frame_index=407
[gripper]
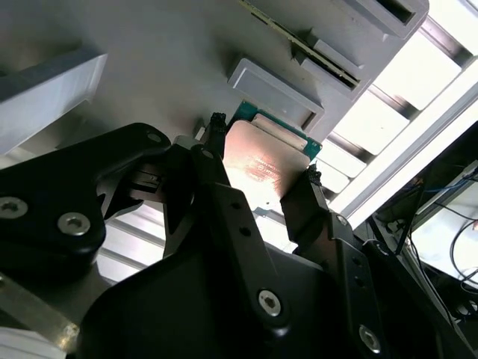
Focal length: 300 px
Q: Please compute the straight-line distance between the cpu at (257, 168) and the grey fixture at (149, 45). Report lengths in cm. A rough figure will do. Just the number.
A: 10
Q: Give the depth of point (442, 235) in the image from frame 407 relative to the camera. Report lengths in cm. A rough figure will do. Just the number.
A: 122
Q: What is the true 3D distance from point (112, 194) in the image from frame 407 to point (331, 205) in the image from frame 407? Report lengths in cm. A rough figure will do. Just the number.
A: 18
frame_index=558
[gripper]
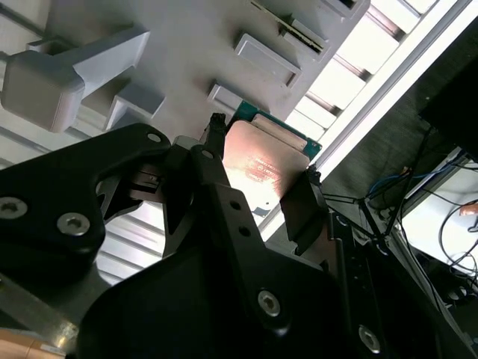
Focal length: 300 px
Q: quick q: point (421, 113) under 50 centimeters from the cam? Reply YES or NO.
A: NO
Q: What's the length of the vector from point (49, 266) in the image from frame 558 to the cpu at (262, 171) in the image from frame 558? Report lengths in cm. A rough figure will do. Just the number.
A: 11
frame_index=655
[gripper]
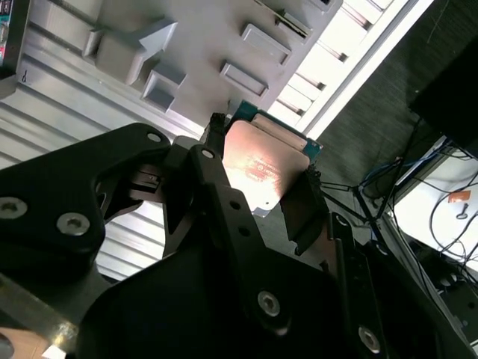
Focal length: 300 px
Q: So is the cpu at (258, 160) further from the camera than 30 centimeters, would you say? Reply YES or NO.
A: NO
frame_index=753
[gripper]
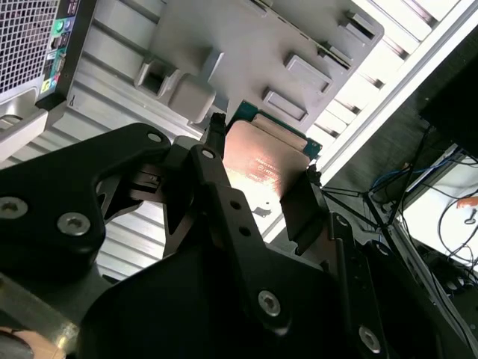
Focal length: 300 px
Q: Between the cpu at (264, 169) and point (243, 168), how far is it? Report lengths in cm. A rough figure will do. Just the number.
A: 1
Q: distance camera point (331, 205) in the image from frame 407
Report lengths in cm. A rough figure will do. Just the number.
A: 24
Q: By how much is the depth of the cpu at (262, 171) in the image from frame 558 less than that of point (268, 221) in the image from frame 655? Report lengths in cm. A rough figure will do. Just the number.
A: 146
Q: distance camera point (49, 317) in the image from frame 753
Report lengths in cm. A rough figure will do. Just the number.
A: 6
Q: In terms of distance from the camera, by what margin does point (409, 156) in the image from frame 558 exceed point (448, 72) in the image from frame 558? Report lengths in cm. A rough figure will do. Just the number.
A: 20
